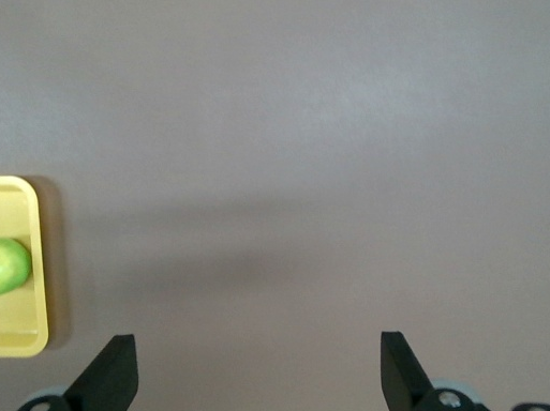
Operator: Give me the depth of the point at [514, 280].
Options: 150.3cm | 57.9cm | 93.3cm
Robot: 57.9cm
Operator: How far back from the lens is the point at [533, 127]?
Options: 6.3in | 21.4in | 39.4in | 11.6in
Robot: 21.4in
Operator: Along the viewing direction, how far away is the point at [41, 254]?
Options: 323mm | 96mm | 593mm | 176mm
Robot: 593mm
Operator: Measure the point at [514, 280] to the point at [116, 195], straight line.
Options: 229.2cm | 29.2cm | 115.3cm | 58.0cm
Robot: 58.0cm
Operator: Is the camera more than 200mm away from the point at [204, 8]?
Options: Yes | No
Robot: Yes
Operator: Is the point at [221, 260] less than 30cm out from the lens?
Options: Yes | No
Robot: No
